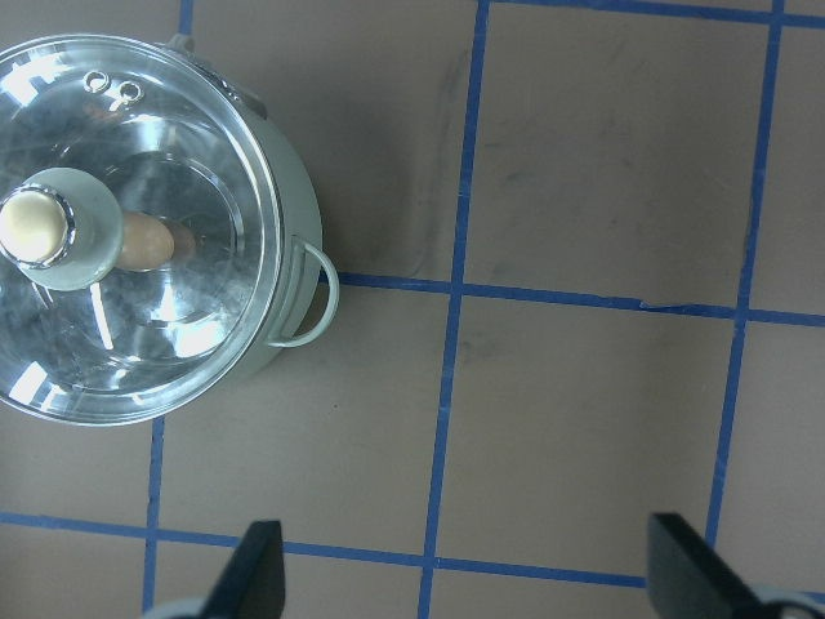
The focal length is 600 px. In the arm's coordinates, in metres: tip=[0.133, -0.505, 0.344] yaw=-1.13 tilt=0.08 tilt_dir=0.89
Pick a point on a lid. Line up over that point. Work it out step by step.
Lid: at (142, 222)
Spot straight below the gripper: (445, 369)
Offset right in the picture ≈ -0.208 m
Offset up in the picture ≈ 0.117 m
Picture right, in the arm's axes = (cos(yaw), sin(yaw)) = (cos(-1.13), sin(-1.13)) = (0.427, -0.904)
Picture up, in the arm's axes = (-sin(yaw), cos(yaw)) = (0.904, 0.427)
Move = offset right * picture right + offset up * picture up = -0.208 * (0.427, -0.904) + 0.117 * (0.904, 0.427) = (0.017, 0.238) m
Goal = tip + move = (0.133, -0.505) + (0.017, 0.238) = (0.150, -0.267) m
Length of the move = sqrt(0.017^2 + 0.238^2) = 0.239 m
Lined up to begin with (within 0.02 m)? 0.239 >= 0.02, so no
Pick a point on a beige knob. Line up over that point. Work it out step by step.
Beige knob: at (32, 218)
Spot straight below the gripper: (445, 369)
Offset right in the picture ≈ -0.212 m
Offset up in the picture ≈ 0.106 m
Picture right, in the arm's axes = (cos(yaw), sin(yaw)) = (cos(-1.13), sin(-1.13)) = (0.427, -0.904)
Picture up, in the arm's axes = (-sin(yaw), cos(yaw)) = (0.904, 0.427)
Move = offset right * picture right + offset up * picture up = -0.212 * (0.427, -0.904) + 0.106 * (0.904, 0.427) = (0.005, 0.237) m
Goal = tip + move = (0.133, -0.505) + (0.005, 0.237) = (0.138, -0.268) m
Length of the move = sqrt(0.005^2 + 0.237^2) = 0.237 m
Lined up to begin with (within 0.02 m)? 0.237 >= 0.02, so no
